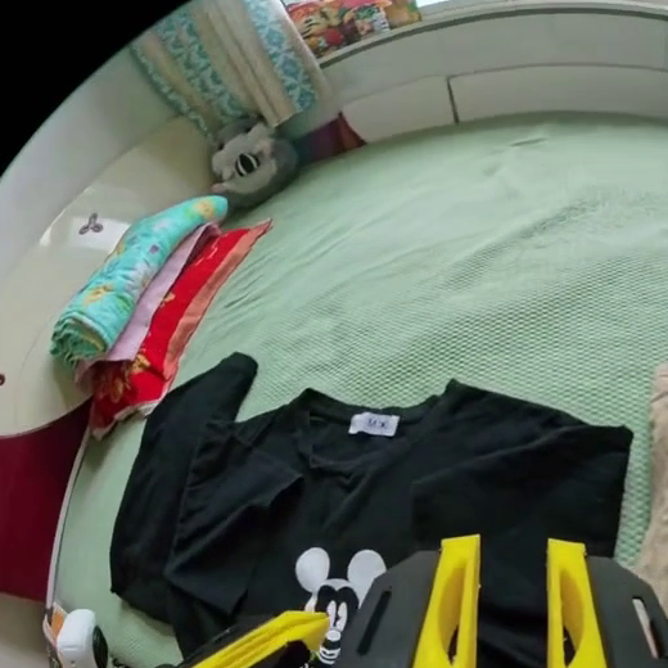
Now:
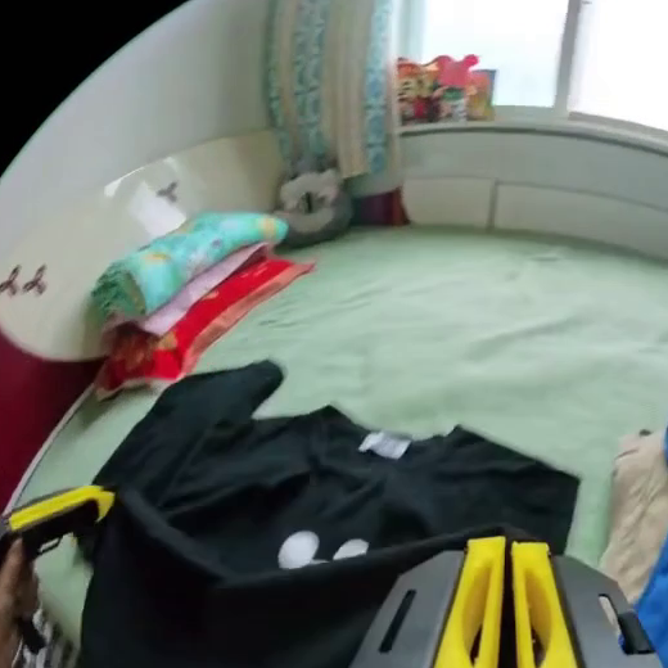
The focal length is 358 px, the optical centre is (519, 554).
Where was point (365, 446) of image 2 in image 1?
[354, 429]
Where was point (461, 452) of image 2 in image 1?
[460, 417]
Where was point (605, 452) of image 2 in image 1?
[638, 387]
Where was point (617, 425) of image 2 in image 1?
[649, 345]
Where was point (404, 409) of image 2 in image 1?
[388, 371]
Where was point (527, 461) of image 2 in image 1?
[540, 414]
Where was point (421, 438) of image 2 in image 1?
[413, 406]
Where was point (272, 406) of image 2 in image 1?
[252, 404]
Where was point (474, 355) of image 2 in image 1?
[459, 280]
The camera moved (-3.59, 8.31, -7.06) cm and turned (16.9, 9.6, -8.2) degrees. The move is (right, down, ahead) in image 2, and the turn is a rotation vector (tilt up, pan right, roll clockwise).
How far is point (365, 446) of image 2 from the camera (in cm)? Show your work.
In image 1: (354, 429)
Lens distortion: too large to triangulate
Depth ≈ 44.6 cm
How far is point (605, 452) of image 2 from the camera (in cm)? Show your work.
In image 1: (638, 387)
Lens distortion: too large to triangulate
Depth ≈ 45.6 cm
